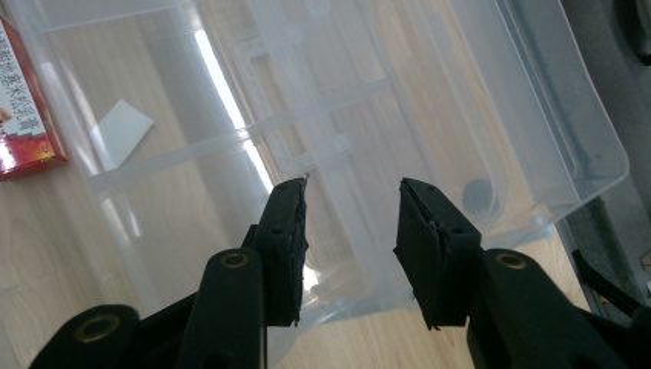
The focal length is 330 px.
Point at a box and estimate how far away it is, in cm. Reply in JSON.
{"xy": [33, 152], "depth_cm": 22.0}
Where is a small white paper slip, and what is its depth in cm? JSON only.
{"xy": [118, 132], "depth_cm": 25.9}
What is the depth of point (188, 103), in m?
0.278
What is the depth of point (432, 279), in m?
0.081
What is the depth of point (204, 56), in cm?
28.6
